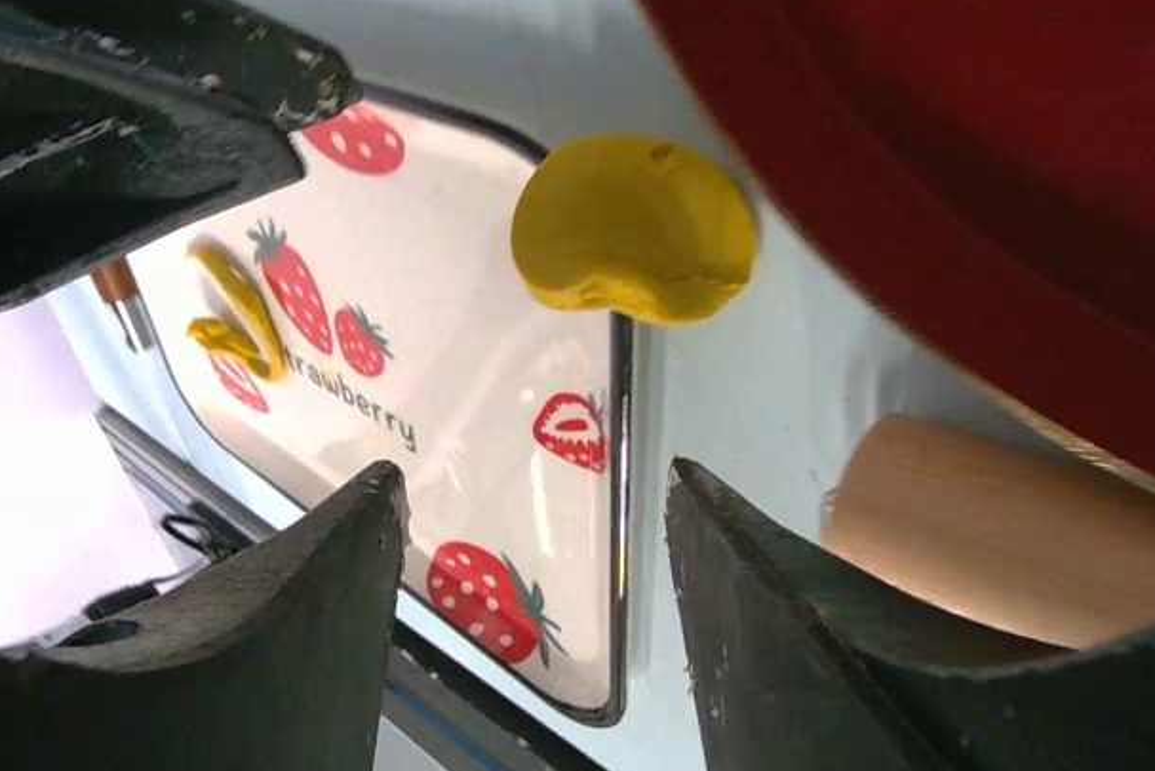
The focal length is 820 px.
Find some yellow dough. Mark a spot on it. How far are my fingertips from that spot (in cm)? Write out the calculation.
Where the fingertips would meet: pixel (534, 473), depth ≈ 14.9 cm
Yellow dough: pixel (634, 240), depth ≈ 18.5 cm
Ahead = object depth - fingertip depth = 18.5 - 14.9 = 3.6 cm
Right of the fingertips ≈ 2.2 cm
Down from the fingertips ≈ -4.8 cm
Straight-line distance = sqrt(ahead^2 + right^2 + down^2) = sqrt(3.6^2 + 2.2^2 + (-4.8)^2) = 6.4 cm
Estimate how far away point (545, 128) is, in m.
0.22
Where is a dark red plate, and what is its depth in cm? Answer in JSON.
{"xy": [1020, 99], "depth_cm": 13.6}
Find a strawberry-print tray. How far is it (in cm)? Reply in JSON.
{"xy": [450, 379], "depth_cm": 31.3}
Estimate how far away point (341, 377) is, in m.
0.38
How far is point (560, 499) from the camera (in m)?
0.30
